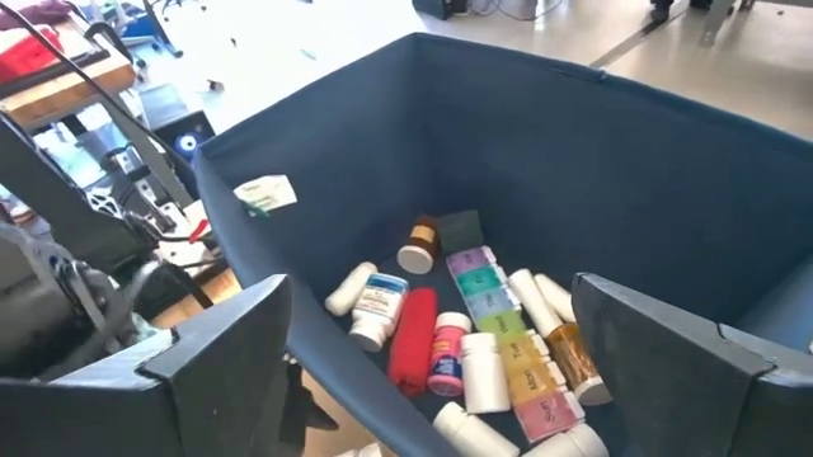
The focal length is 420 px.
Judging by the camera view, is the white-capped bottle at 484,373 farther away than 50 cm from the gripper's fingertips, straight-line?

Nope

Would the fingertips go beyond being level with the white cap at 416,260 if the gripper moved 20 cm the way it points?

Nope

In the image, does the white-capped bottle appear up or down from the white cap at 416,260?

down

